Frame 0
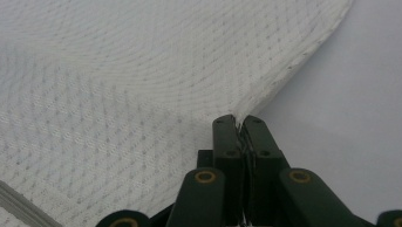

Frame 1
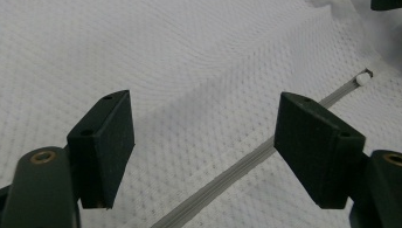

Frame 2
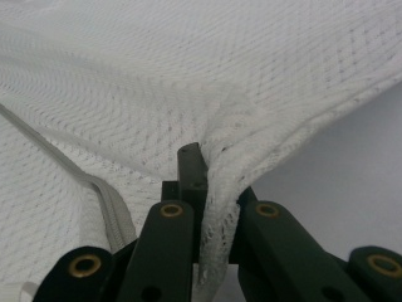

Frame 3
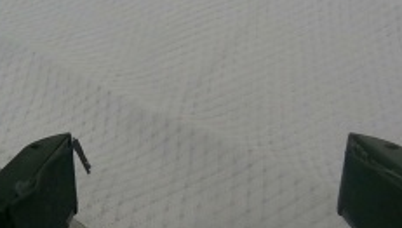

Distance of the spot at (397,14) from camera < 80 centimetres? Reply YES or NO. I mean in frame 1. YES
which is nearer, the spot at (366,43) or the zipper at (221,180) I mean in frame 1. zipper at (221,180)
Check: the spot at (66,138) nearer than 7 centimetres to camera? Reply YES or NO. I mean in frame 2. NO
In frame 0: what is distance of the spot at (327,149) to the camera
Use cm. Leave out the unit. 13.7
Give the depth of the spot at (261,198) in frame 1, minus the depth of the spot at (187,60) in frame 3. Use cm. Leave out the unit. -5.3
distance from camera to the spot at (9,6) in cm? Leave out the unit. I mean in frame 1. 18.5
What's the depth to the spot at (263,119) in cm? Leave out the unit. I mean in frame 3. 20.5
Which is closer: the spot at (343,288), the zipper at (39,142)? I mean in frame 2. spot at (343,288)
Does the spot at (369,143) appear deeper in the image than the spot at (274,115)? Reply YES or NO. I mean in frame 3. NO
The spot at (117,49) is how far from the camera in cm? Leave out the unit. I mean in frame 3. 23.4
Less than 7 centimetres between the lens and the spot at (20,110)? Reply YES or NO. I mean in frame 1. NO
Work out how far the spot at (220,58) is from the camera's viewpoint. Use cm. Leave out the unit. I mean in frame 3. 23.3
